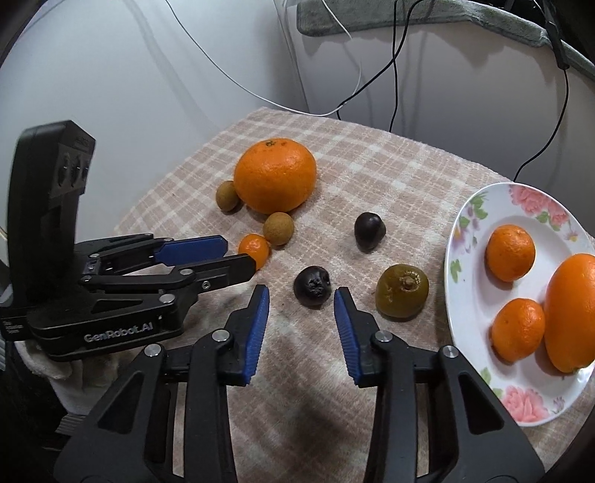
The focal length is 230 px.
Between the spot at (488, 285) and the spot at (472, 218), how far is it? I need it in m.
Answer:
0.048 m
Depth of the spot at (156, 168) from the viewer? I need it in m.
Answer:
0.302 m
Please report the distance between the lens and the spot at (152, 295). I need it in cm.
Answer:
8.4 cm
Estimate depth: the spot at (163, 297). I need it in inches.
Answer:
3.4 in
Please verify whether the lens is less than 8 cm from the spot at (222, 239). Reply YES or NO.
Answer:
NO
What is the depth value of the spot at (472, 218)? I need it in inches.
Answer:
4.8 in
